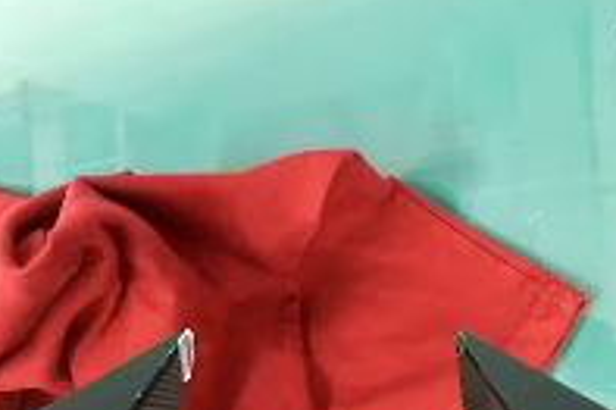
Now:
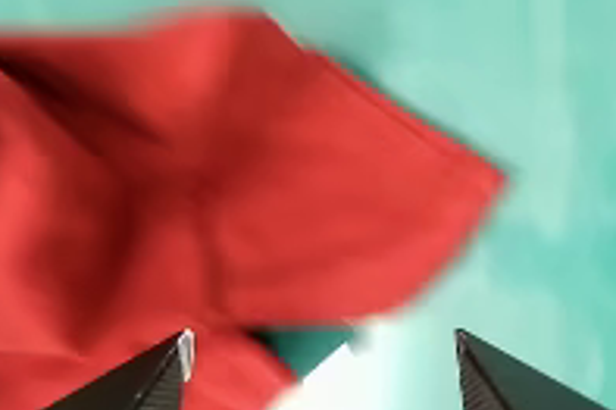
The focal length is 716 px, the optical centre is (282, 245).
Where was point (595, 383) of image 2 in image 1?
out of view
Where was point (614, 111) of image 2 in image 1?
out of view
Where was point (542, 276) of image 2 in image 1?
out of view
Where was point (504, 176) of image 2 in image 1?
[590, 294]
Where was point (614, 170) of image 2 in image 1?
out of view
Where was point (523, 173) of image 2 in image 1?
[609, 291]
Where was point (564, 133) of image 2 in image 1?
out of view
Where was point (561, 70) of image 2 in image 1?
out of view
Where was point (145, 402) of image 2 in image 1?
on the gripper
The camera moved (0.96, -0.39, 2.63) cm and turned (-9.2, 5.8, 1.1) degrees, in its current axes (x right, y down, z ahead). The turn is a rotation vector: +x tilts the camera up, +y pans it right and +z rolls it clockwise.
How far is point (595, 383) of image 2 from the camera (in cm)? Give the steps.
In image 1: out of view, so can't triangulate
Depth by eye ≈ 32.2 cm
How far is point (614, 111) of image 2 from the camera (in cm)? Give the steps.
In image 1: out of view, so can't triangulate
Depth by eye ≈ 31.0 cm
